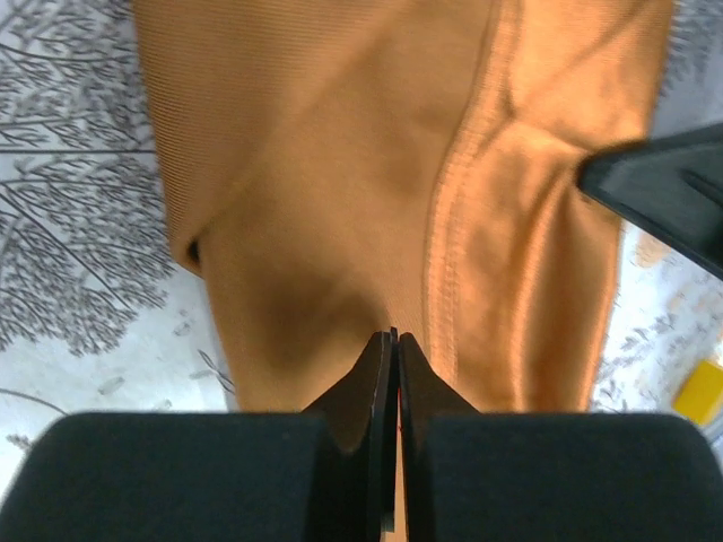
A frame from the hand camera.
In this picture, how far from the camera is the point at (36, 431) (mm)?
Roughly 121 mm.
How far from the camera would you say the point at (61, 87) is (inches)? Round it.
About 4 in from the camera.
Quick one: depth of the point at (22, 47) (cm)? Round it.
It's about 9 cm away.
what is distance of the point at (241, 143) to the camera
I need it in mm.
109 mm, roughly.
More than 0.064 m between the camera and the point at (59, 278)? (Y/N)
Y
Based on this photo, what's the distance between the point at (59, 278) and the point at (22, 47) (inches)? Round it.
Roughly 2 in in a straight line.
